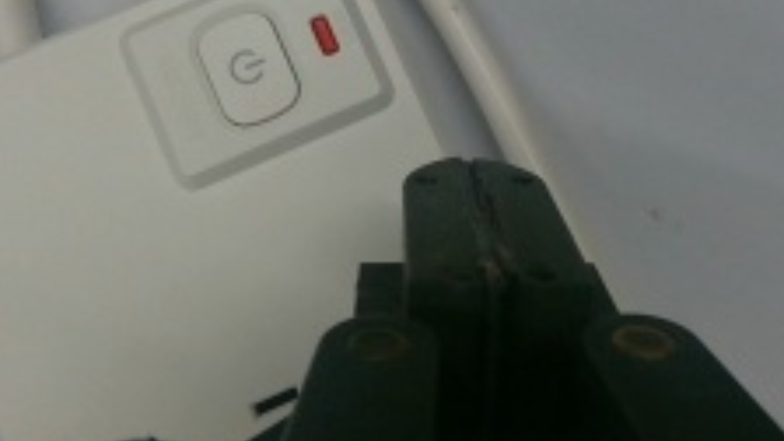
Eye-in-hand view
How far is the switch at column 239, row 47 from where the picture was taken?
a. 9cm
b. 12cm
b
